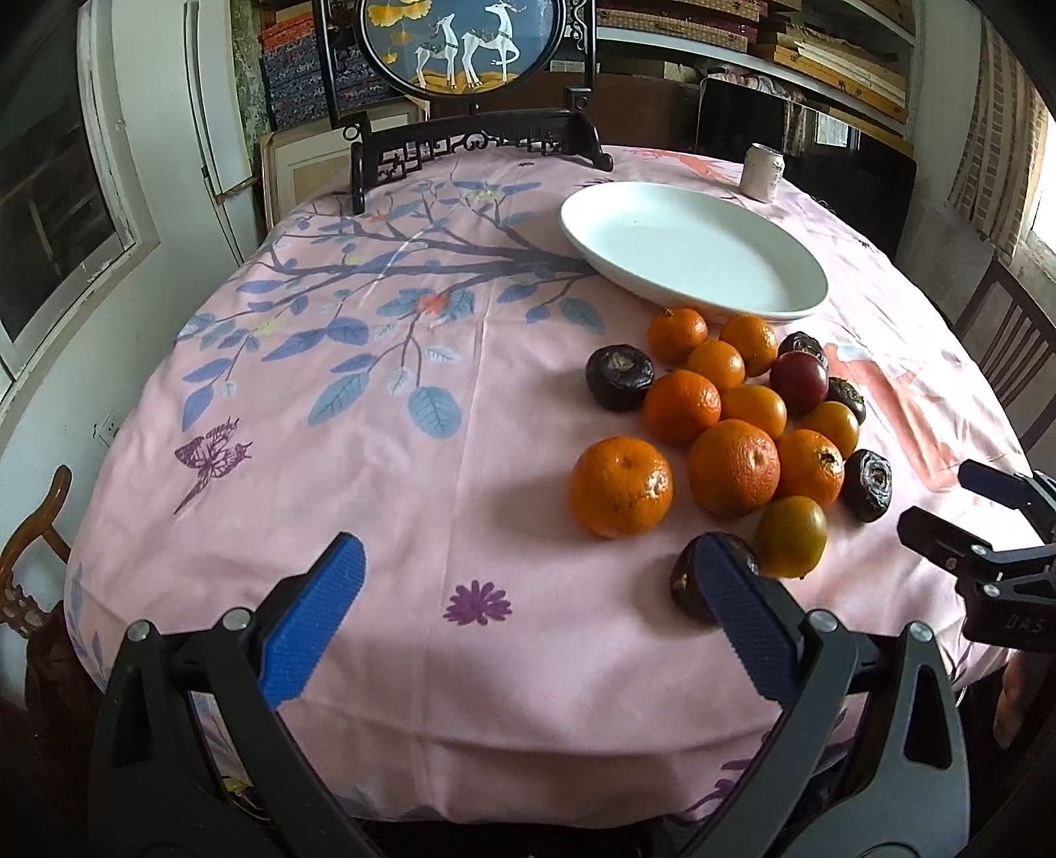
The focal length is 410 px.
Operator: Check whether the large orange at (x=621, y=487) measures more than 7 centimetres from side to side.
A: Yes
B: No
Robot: B
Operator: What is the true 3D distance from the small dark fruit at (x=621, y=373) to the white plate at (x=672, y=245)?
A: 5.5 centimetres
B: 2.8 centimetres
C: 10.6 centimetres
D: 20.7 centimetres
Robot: D
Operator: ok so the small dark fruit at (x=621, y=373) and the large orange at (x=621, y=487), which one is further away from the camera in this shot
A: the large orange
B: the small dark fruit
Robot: B
